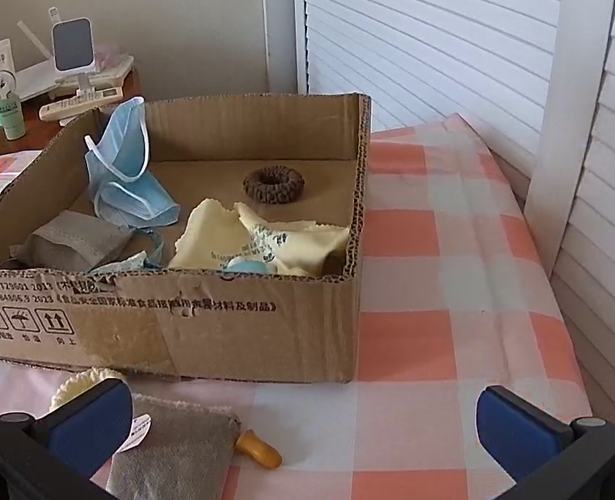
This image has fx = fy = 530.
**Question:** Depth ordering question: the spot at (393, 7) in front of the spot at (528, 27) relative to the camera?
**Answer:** No

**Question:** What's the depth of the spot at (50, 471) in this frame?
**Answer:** Looks like 6.8 cm.

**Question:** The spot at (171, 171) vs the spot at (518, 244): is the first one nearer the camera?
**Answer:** No

